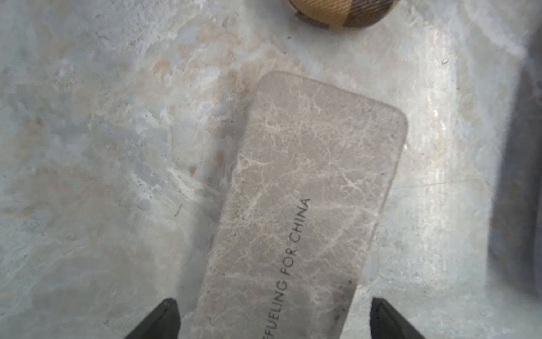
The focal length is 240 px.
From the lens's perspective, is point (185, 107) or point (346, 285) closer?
point (346, 285)

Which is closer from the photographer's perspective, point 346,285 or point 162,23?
point 346,285

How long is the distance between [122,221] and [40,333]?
88 millimetres

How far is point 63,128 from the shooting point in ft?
0.464

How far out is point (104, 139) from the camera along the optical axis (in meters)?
0.140

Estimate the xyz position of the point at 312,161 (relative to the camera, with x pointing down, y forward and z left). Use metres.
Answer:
(-0.003, 0.099, -0.017)

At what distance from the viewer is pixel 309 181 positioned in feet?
0.326

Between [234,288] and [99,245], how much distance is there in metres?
0.095

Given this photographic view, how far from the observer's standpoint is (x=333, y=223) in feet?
0.326

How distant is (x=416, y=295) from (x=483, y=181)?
0.228 ft

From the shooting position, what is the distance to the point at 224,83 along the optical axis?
133 millimetres

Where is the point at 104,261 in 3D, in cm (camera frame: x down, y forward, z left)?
(5.1, 14.6, 9.9)

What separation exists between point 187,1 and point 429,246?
0.596 feet

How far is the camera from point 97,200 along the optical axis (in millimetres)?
143

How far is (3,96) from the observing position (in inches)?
5.61

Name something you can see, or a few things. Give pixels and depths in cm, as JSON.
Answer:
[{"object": "marble-patterned eyeglass case", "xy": [303, 213], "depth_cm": 10.0}]

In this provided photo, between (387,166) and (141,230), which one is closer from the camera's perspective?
(387,166)

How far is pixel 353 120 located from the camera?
9.7 cm
